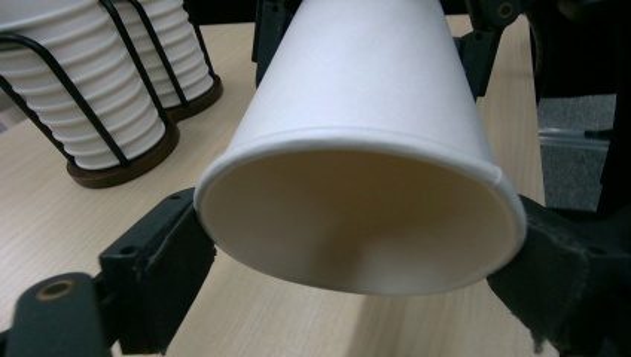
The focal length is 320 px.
Estimate how far the surface at (566, 336) lies from the surface at (98, 103) in the physical scene. about 30.5 cm
Camera-wise, the surface at (566, 336) or the surface at (200, 338), which is closer? the surface at (566, 336)
From the camera's viewpoint, is the surface at (54, 89) closer in than the surface at (125, 335)? Write 1 for yes and 0 for no. 0
Of the surface at (6, 204) and the surface at (313, 319), which sits deeper in the scene? the surface at (6, 204)
What's the distance from my viewpoint to the surface at (98, 103)? about 25.3 cm
